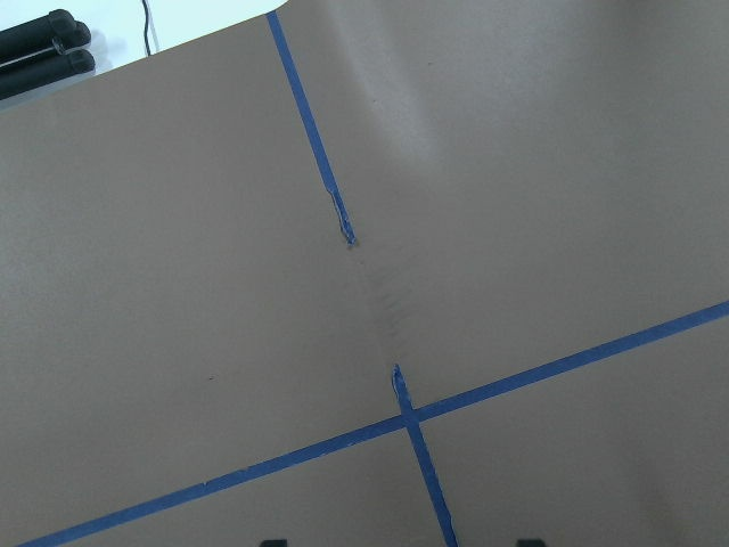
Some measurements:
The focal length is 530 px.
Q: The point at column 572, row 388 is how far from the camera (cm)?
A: 39.9 cm
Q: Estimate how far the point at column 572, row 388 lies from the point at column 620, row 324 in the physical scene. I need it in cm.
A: 6.2 cm
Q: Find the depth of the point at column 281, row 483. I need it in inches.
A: 16.1 in
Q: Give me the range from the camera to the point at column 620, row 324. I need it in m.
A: 0.406 m
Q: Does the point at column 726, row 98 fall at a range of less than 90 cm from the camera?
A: yes
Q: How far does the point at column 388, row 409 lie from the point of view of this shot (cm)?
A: 41.2 cm
